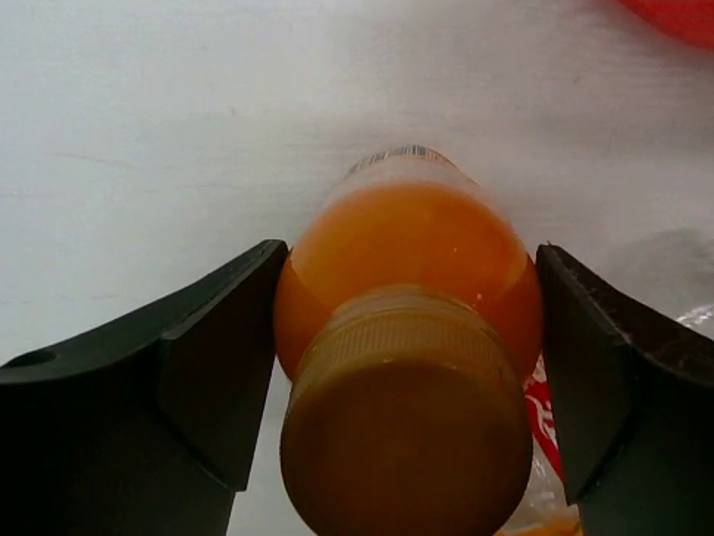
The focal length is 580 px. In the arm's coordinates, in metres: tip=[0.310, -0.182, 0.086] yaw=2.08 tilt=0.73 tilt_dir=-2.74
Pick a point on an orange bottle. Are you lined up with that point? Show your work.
Orange bottle: pixel (410, 310)
Going straight down, the gripper lands at: (410, 256)
Offset right in the image: about -0.004 m
Offset up in the image: about 0.008 m (measured in the arm's xy plane; from this camera angle, the point appears below the landing spot)
Image right, in the arm's axes = (cos(yaw), sin(yaw)) = (cos(2.08), sin(2.08)) = (-0.487, 0.873)
Image up, in the arm's axes = (-sin(yaw), cos(yaw)) = (-0.873, -0.487)
Move = offset right * image right + offset up * image up = -0.004 * (-0.487, 0.873) + 0.008 * (-0.873, -0.487) = (-0.005, -0.007) m
New position = tip + move = (0.310, -0.182) + (-0.005, -0.007) = (0.305, -0.189) m
Distance to move = sqrt((-0.005)^2 + (-0.007)^2) = 0.009 m
Lined up (within 0.02 m)? 0.009 < 0.02, so yes
